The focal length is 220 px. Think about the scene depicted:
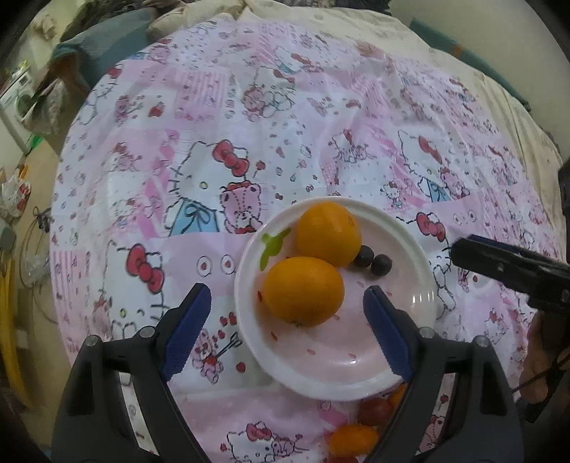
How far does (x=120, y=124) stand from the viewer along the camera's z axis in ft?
0.75

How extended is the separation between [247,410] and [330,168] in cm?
27.5

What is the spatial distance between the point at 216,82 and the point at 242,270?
0.33m

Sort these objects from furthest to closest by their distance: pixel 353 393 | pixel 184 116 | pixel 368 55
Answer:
pixel 368 55, pixel 184 116, pixel 353 393

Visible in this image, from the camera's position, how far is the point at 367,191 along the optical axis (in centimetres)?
26.1

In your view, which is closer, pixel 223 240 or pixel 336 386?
pixel 336 386

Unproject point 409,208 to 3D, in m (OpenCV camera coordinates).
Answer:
(0.159, -0.026, 0.250)

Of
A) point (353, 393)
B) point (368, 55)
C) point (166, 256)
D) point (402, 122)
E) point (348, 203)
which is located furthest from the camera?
point (368, 55)

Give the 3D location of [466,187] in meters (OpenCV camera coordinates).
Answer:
(0.294, -0.068, 0.264)

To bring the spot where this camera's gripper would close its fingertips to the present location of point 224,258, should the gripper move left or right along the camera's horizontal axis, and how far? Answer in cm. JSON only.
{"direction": "left", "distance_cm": 5.6}

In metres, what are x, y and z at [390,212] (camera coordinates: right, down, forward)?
(0.128, -0.020, 0.249)

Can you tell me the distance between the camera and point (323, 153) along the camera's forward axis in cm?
26.6

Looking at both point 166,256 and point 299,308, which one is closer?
point 299,308

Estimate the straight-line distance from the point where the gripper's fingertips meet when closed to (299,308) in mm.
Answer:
30

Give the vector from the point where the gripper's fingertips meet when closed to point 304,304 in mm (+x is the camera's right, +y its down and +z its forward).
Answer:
(13, 19, 18)

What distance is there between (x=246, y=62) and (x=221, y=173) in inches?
10.75

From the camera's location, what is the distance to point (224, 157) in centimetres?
24.5

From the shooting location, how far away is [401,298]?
0.20m

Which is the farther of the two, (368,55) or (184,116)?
(368,55)

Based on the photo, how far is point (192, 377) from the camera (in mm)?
143

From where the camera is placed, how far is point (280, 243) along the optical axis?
20.8cm

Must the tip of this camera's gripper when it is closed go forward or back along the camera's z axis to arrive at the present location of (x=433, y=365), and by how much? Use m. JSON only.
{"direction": "back", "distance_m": 0.081}

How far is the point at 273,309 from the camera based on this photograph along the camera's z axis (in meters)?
0.16

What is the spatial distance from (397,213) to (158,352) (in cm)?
27.1

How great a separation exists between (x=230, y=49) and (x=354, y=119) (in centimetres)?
32.2

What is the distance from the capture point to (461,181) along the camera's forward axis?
271 millimetres

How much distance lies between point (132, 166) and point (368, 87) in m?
0.43
